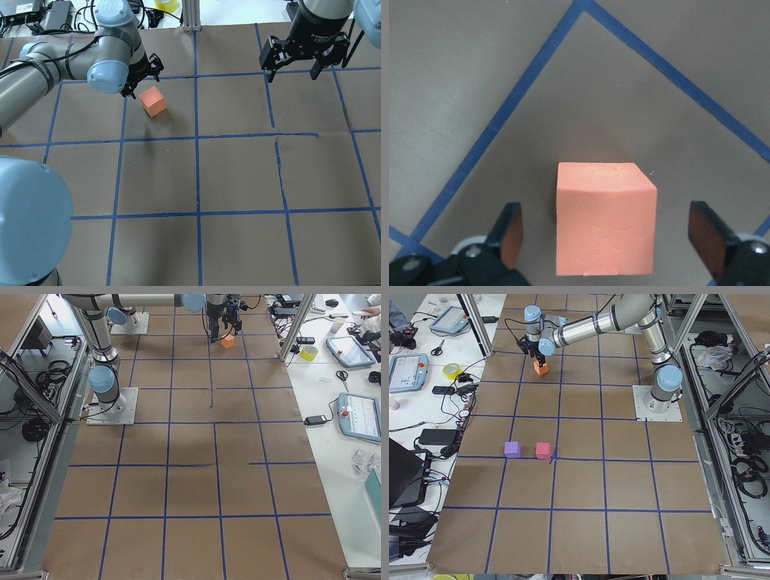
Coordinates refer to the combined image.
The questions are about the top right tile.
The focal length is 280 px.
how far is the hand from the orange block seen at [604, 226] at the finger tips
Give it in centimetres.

2.2

